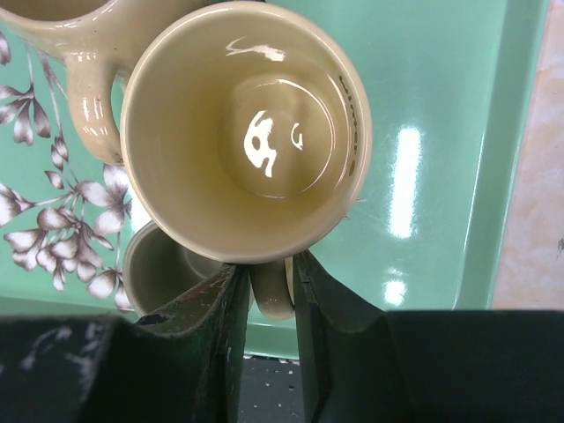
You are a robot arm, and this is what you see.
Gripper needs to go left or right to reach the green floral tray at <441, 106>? Easy: right.
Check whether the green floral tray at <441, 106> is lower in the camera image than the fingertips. No.
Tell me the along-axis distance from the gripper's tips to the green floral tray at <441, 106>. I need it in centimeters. Around 8.5 cm forward.
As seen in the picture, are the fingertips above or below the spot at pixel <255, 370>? In the picture, the fingertips are above the spot at pixel <255, 370>.
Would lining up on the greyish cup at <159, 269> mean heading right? No
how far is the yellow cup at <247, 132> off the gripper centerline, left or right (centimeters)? Approximately 1.0 cm to the left.
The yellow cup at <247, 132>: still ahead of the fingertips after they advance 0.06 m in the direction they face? No
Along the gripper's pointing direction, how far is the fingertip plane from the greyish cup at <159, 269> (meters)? The greyish cup at <159, 269> is 0.016 m ahead.
